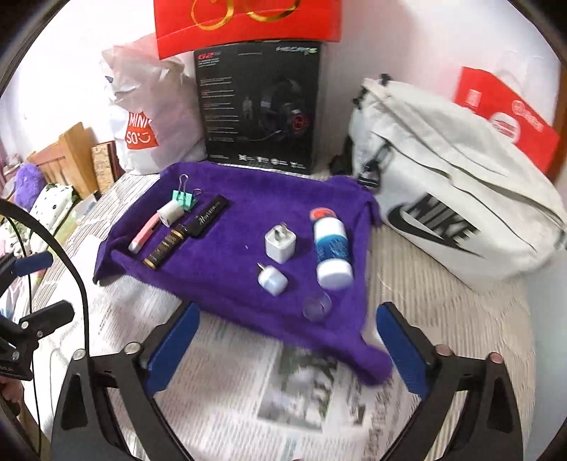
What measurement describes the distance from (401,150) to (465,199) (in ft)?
0.32

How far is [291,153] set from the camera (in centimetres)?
35.3

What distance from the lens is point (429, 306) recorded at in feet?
0.71

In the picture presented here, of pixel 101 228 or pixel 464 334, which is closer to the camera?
pixel 464 334

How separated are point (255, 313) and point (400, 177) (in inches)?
8.71

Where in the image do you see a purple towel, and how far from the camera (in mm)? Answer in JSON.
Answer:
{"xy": [226, 269], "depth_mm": 244}

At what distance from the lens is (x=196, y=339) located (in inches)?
7.59

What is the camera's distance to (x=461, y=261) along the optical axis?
0.710ft

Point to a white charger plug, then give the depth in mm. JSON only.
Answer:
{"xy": [279, 243], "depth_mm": 235}

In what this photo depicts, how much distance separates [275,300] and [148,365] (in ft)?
0.55

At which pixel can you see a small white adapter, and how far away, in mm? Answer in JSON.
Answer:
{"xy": [271, 279], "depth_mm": 214}

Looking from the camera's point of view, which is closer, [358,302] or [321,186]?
[358,302]

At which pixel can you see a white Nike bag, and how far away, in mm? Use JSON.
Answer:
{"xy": [460, 198], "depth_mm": 191}

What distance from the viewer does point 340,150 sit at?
415 millimetres

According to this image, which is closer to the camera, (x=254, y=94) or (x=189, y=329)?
(x=189, y=329)

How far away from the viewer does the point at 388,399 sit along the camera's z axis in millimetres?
152

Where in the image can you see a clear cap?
[316, 306]

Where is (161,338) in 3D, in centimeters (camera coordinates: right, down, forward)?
(-5.2, 3.9, 7.1)

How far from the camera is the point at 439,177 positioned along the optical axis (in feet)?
0.67

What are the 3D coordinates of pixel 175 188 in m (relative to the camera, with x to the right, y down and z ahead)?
(-0.194, -0.092, 0.333)

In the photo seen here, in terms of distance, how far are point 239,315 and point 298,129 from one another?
0.934ft

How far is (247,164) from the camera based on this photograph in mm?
391

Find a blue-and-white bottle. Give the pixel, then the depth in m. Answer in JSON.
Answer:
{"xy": [331, 248], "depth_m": 0.223}
